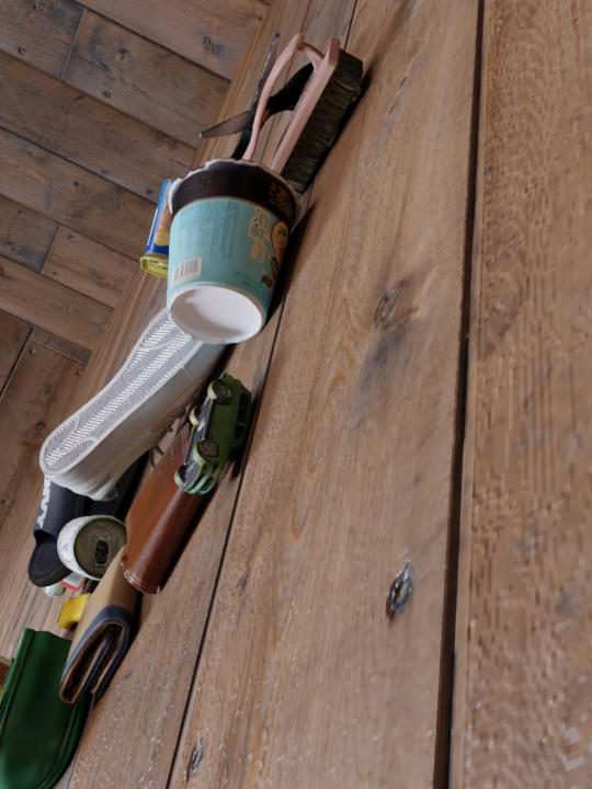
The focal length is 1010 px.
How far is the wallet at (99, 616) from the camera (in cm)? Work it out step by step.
Edge pixels: (126, 547), (74, 703)
Physical span across the view ≈ 13.1 cm
Apparent span = sqrt((126 - 74)^2 + (703 - 547)^2) = 164 px
Distance from the camera = focal length * physical span / apparent span = 1010 * 13.1 / 164 = 80.7 cm
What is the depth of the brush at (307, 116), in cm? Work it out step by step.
Edge pixels: (338, 40), (268, 171)
Physical span across the view ≈ 12.7 cm
Apparent span = sqrt((338 - 268)^2 + (171 - 40)^2) = 149 px
Distance from the camera = focal length * physical span / apparent span = 1010 * 12.7 / 149 = 86.1 cm
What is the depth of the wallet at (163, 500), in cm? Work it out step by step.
Edge pixels: (189, 434), (124, 576)
Physical span across the view ≈ 11.9 cm
Apparent span = sqrt((189 - 124)^2 + (576 - 434)^2) = 156 px
Distance from the camera = focal length * physical span / apparent span = 1010 * 11.9 / 156 = 77.0 cm
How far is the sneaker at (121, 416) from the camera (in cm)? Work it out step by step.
Edge pixels: (193, 338), (60, 487)
Physical span across the view ≈ 18.5 cm
Apparent span = sqrt((193 - 60)^2 + (487 - 338)^2) = 200 px
Distance from the camera = focal length * physical span / apparent span = 1010 * 18.5 / 200 = 93.4 cm
